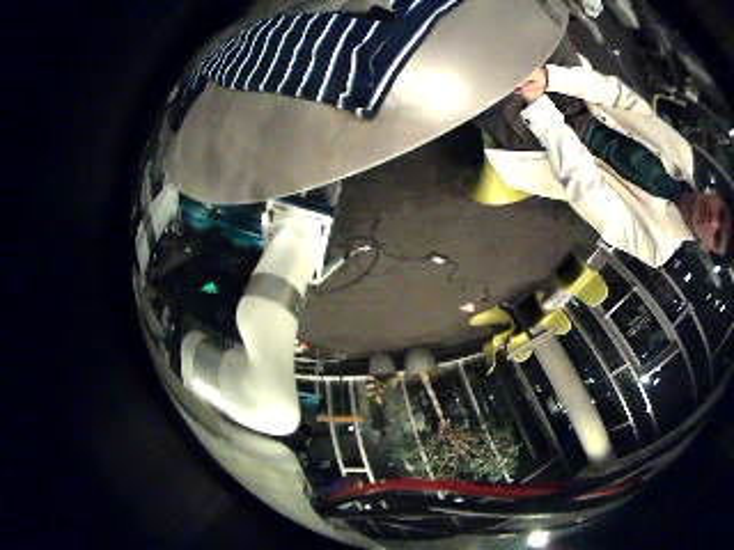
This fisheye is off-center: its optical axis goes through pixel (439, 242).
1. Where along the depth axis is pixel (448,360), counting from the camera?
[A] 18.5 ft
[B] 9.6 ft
B
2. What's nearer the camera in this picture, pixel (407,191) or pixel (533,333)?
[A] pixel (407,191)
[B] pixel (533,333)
A
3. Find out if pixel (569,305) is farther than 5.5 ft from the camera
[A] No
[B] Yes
B
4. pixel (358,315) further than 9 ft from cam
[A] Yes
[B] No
B
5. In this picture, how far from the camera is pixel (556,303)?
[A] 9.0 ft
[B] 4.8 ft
A
